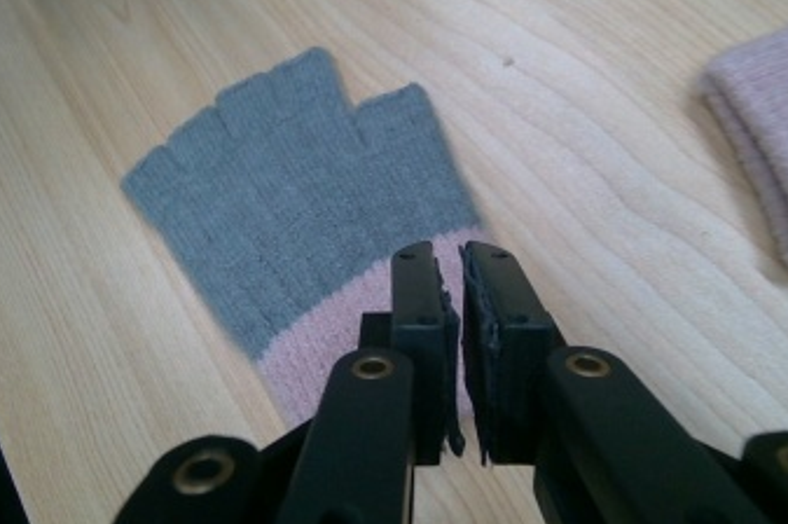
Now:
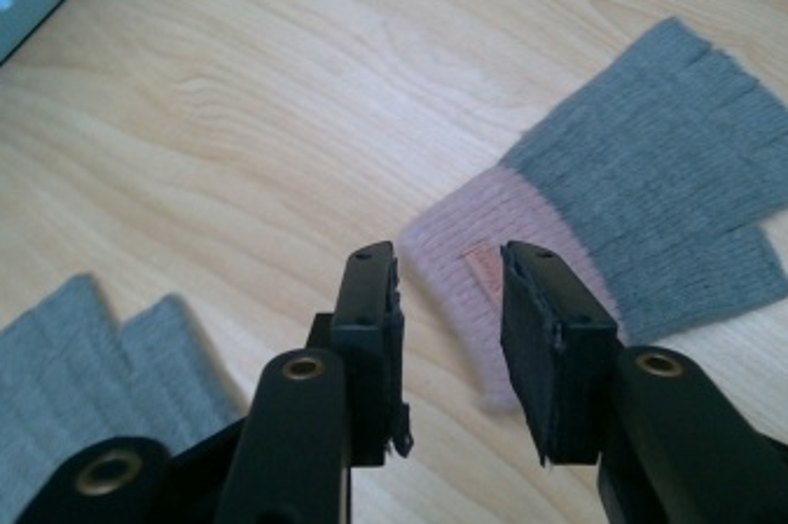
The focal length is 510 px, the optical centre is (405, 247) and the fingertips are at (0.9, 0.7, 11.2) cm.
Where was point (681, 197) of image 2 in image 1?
out of view
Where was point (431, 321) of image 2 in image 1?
[717, 169]
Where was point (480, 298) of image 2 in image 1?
out of view
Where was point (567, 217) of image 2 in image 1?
out of view
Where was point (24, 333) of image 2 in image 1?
[255, 92]
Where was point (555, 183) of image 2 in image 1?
out of view
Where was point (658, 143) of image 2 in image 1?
out of view
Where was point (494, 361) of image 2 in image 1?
out of view
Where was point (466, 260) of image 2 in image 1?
out of view
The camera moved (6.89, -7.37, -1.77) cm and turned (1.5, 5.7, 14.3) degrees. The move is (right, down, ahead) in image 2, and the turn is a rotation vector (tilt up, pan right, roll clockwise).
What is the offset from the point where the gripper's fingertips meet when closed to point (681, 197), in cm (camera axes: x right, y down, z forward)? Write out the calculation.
Match in image 1: out of view, so can't triangulate
Depth: about 18.9 cm
Right of the camera = (x - centre x) * depth / focal length = (681 - 405) * 18.9 / 510 = 10.2 cm
Down from the camera = (y - centre y) * depth / focal length = (197 - 247) * 18.9 / 510 = -1.9 cm
Offset = (right, down, depth) - fingertips = (10.2, -1.9, 18.9) - (0.9, 0.7, 11.2) = (9.3, -2.6, 7.7) cm
Between the fingers? no
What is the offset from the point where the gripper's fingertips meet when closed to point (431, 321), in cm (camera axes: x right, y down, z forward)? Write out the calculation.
Match in image 1: (717, 169)
Lens distortion: small
Corrected for the turn = (717, 169) rotated by (-1.5, -5.7, -14.3) degrees = (625, 122)
Shift in y = 122 - 321 = -199 px
Pixels from centre = 122 - 247 = -125 px
Depth = (focal length * move down - pixels from centre * move ahead) / shift = (510 * (-7.37) - (-125) * (-1.77)) / (-199) = (-3758.7 - 221.25) / (-199) = -3979.95 / (-199) = 20.0 cm
Right of the camera = (x - centre x) * depth / focal length = (431 - 405) * 20.0 / 510 = 1.0 cm
Down from the camera = (y - centre y) * depth / focal length = (321 - 247) * 20.0 / 510 = 2.9 cm
Offset = (right, down, depth) - fingertips = (1.0, 2.9, 20.0) - (0.9, 0.7, 11.2) = (0.1, 2.2, 8.8) cm
Between the fingers? no
